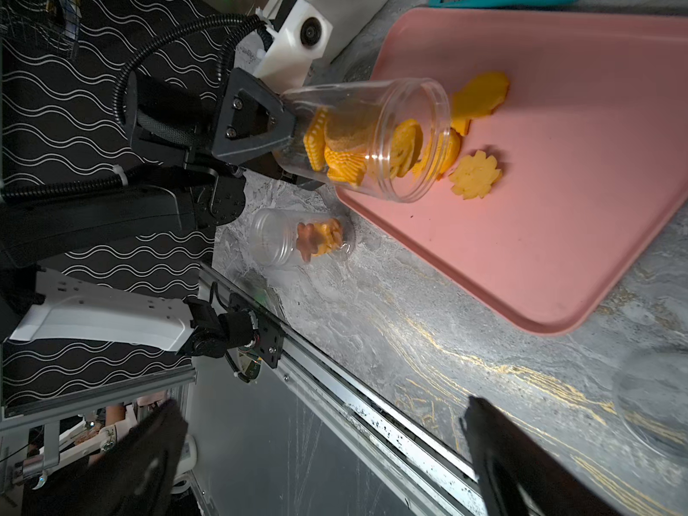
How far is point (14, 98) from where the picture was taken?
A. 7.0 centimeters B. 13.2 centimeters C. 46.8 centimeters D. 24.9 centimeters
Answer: C. 46.8 centimeters
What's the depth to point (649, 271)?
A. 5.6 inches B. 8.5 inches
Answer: B. 8.5 inches
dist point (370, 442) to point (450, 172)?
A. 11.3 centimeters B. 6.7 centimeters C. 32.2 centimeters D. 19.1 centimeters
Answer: C. 32.2 centimeters
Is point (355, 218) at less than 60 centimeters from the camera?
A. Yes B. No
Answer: A. Yes
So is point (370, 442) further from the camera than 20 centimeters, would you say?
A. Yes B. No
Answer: A. Yes
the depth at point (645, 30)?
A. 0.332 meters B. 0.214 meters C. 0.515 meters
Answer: B. 0.214 meters
